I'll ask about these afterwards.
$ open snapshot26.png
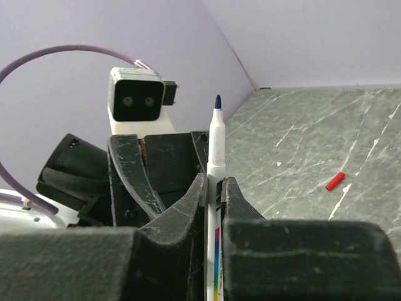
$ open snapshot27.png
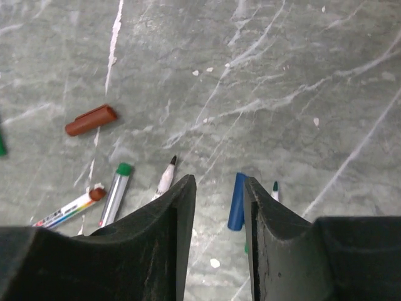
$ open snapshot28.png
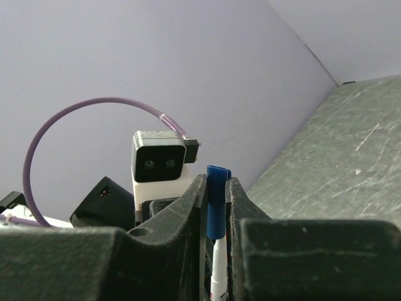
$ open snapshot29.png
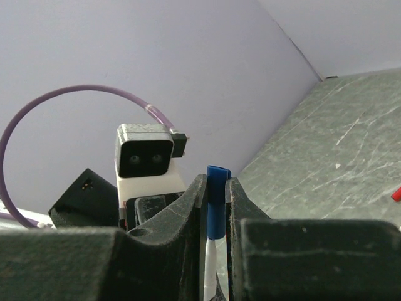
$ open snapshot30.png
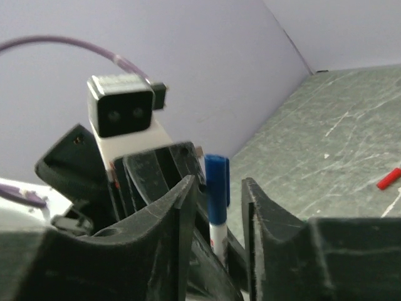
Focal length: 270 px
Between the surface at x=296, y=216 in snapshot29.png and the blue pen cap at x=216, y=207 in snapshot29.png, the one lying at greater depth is the surface at x=296, y=216 in snapshot29.png.
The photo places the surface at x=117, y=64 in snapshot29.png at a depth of 72.2 centimeters.
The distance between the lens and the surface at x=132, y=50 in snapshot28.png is 73.0 centimeters.
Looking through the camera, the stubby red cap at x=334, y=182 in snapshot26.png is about 48.0 centimeters away.
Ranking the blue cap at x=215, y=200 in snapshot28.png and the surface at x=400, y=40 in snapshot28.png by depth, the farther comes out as the surface at x=400, y=40 in snapshot28.png.
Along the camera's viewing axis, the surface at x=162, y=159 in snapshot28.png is 23.8 centimeters out.
